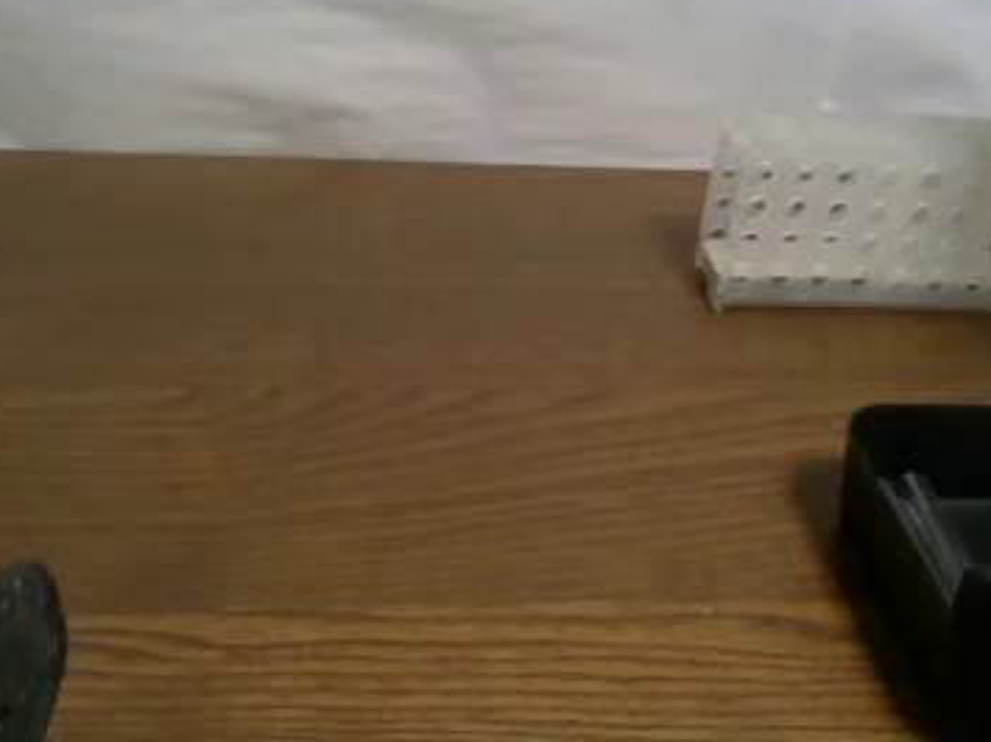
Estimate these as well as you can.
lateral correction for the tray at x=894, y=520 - right
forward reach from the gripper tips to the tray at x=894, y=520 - 17 cm
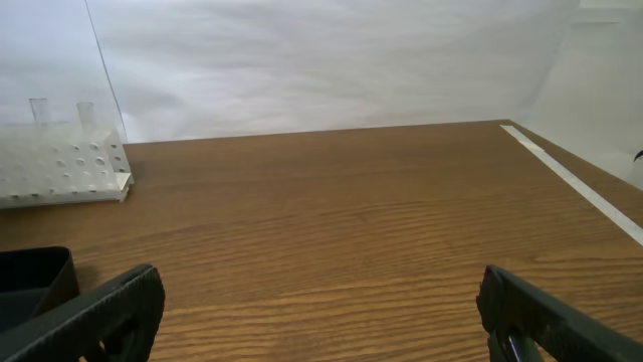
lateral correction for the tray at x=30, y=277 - left
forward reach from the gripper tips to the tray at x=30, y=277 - 12 cm
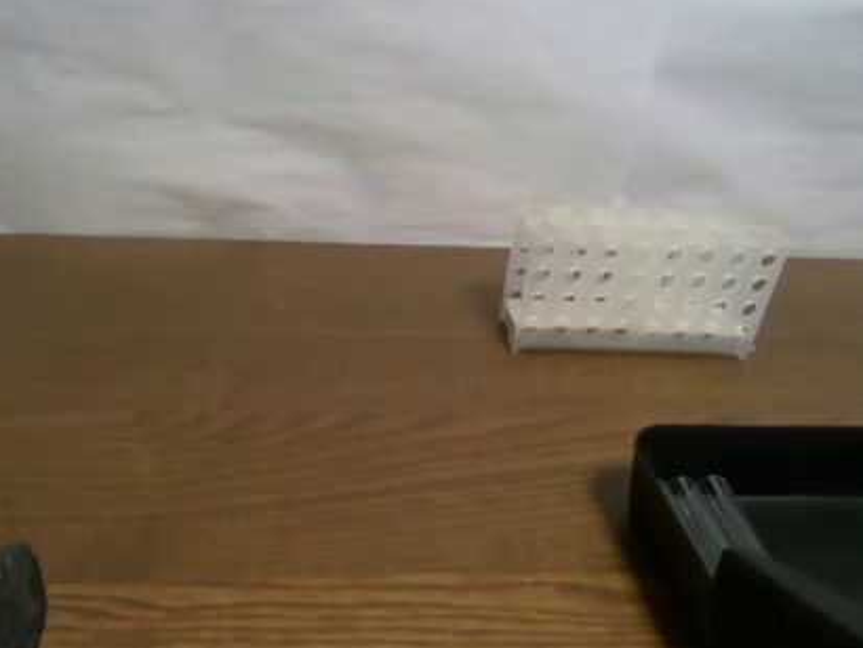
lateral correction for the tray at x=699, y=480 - right
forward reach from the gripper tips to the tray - 22 cm
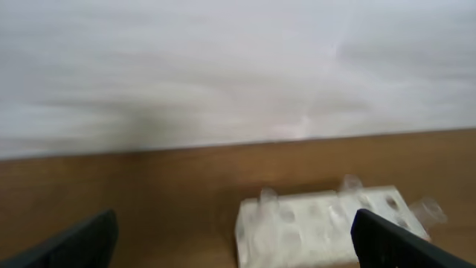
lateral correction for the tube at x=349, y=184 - right
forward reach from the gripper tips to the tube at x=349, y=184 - 23 cm
